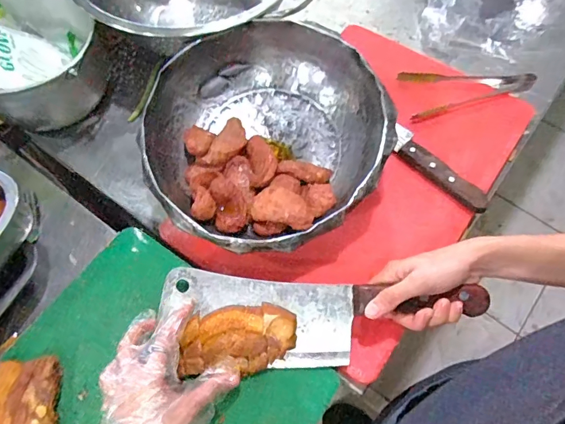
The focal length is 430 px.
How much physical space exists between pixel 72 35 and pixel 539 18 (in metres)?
0.756

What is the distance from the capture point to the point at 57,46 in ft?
2.095

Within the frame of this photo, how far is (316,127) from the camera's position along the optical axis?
1.848 ft

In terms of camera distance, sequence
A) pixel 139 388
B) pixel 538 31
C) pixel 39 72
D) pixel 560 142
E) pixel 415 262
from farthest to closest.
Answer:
pixel 560 142 → pixel 538 31 → pixel 39 72 → pixel 415 262 → pixel 139 388

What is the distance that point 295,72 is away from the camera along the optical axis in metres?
0.574

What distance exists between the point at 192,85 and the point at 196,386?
14.23 inches

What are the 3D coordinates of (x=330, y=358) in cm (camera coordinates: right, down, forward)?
(4.8, 14.5, 42.5)

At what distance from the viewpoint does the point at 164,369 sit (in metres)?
0.376

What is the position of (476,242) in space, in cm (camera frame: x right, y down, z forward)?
(18.8, 2.9, 41.4)

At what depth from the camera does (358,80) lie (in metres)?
0.528

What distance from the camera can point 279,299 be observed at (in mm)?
440

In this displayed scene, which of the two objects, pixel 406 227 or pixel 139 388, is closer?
pixel 139 388

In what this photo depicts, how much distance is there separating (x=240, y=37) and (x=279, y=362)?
0.393 metres

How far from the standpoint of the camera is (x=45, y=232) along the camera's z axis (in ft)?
1.784

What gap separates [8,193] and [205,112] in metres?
0.252

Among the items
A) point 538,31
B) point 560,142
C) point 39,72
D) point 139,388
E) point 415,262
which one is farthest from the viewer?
point 560,142

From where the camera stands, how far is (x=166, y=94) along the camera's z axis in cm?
52.4

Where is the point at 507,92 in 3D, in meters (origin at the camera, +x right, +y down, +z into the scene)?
(0.326, -0.173, 0.621)

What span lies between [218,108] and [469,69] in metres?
0.416

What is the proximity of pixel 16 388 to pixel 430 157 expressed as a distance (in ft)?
1.725

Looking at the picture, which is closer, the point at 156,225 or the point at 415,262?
the point at 415,262

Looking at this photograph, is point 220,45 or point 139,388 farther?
point 220,45

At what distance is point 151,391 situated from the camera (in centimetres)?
35.8
